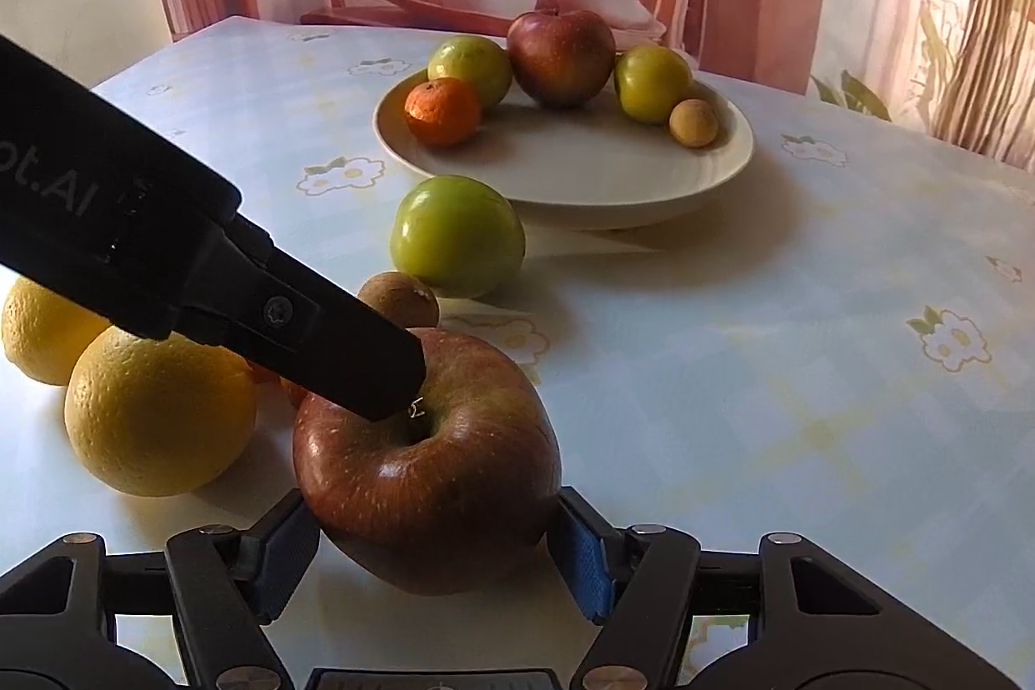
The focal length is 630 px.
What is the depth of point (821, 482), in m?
0.167
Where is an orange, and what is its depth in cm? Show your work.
Position in the image: (441, 107)
Opposite edges: (406, 121), (480, 103)
Size in the image = sqrt((480 - 406)^2 + (121 - 103)^2) = 76 px
True size ≈ 3.9 cm
Distance = focal length * true size / size in the image = 630 * 3.9 / 76 = 32.3 cm
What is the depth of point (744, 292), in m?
0.231
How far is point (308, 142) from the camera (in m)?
0.350
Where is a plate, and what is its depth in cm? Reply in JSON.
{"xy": [584, 168], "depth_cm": 29.4}
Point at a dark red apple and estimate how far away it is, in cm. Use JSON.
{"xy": [561, 59], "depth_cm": 30.7}
